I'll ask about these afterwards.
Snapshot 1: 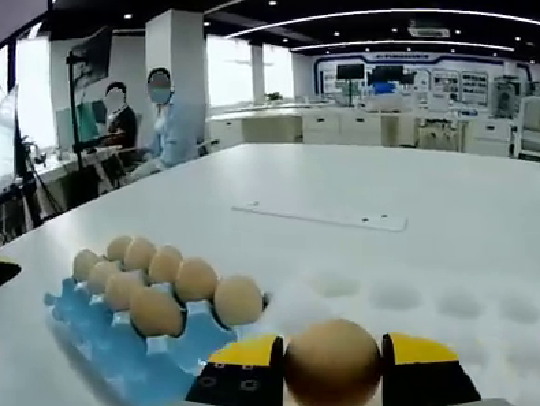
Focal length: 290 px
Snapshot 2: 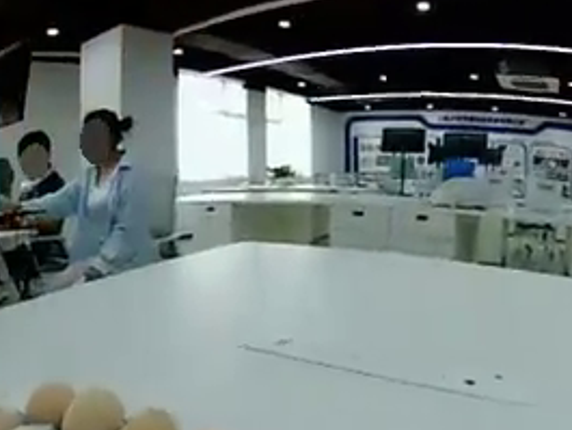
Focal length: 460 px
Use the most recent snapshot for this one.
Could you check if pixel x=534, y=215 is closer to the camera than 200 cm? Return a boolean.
False
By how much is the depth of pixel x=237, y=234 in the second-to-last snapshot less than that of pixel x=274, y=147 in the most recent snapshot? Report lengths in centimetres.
578.7 cm
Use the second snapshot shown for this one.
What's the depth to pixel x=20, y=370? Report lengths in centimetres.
40.2 cm
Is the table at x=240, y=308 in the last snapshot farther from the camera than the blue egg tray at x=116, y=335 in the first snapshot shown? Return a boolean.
True
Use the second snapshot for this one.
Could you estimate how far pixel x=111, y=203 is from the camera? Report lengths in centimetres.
203.4 cm
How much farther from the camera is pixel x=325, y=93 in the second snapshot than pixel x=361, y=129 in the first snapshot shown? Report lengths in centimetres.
397.0 cm
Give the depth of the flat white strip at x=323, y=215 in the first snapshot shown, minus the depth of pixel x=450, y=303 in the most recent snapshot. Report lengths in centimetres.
-17.6 cm
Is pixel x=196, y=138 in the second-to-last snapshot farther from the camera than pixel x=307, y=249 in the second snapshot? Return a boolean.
True
